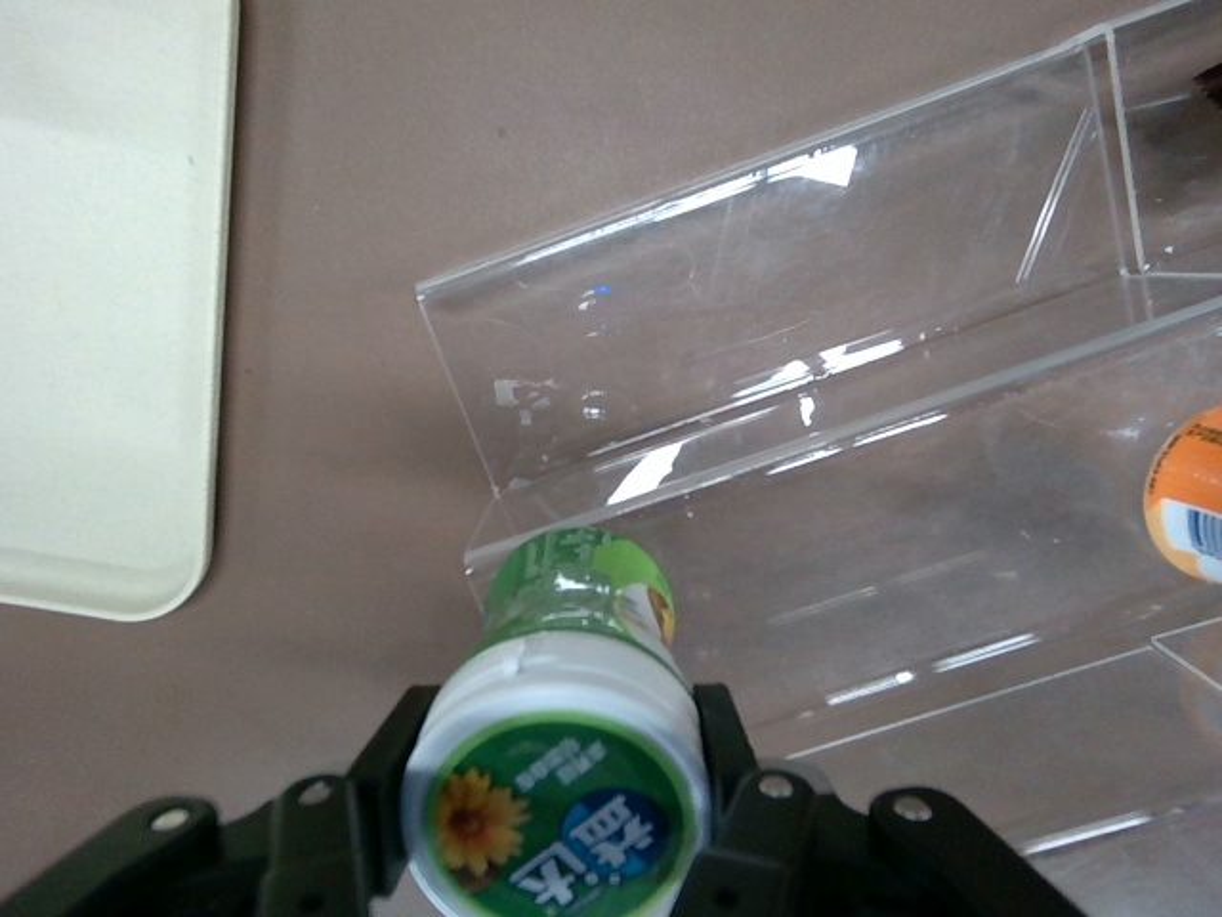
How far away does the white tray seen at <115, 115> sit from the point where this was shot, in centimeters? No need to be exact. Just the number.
26
